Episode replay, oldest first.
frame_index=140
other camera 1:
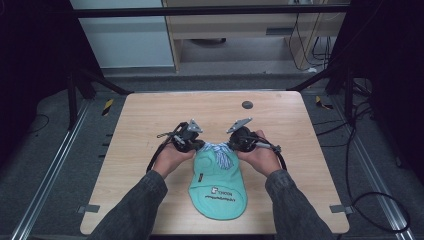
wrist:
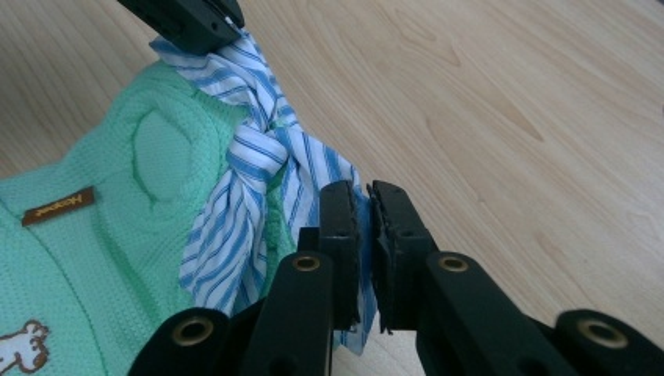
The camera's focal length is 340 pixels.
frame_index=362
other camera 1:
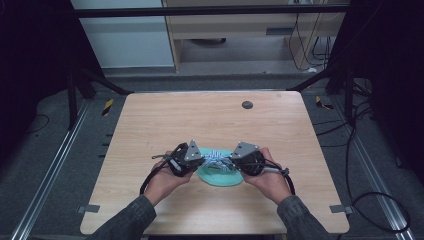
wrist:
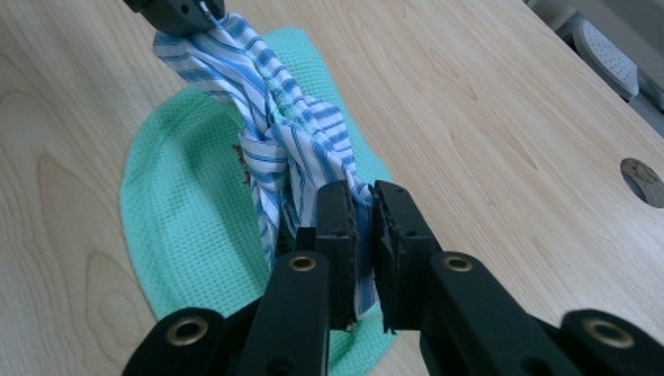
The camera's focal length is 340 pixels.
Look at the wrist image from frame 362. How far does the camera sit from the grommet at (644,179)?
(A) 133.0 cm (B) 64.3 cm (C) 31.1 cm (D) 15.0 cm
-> (C) 31.1 cm
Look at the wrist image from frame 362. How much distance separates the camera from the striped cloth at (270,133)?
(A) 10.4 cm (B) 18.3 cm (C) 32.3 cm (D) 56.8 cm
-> (A) 10.4 cm
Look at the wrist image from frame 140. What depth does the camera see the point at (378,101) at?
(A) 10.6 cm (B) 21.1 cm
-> (B) 21.1 cm
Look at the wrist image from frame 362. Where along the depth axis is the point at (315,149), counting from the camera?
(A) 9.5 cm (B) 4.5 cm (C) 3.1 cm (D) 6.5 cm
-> (A) 9.5 cm
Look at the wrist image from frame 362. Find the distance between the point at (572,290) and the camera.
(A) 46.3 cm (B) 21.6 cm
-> (B) 21.6 cm
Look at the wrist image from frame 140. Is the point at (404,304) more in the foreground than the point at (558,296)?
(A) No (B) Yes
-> (B) Yes
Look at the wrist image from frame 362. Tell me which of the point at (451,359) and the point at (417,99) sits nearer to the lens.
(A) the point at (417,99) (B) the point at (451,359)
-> (B) the point at (451,359)
